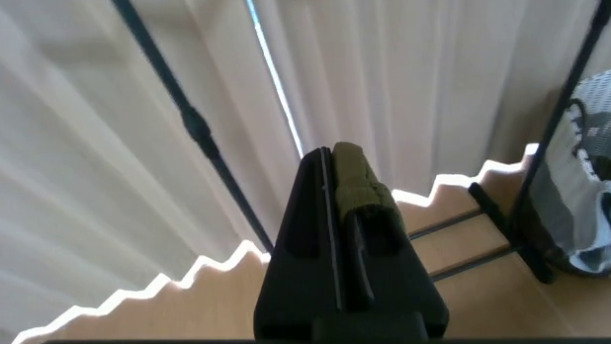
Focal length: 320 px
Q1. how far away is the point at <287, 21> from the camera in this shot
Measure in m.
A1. 0.656

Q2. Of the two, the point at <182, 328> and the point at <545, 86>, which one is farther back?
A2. point at <182, 328>

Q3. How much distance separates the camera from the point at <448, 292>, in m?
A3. 1.002

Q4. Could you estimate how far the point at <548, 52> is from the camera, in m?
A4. 0.864

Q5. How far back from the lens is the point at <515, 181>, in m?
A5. 1.168

